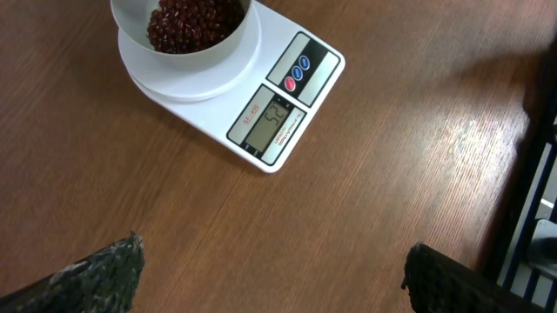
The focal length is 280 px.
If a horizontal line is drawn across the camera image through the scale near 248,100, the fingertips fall below it.
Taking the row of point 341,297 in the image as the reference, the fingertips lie above it.
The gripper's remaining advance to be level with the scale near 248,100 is 0.211m.
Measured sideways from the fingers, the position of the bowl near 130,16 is 0.133m to the left.
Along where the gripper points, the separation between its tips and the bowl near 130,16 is 0.211m.
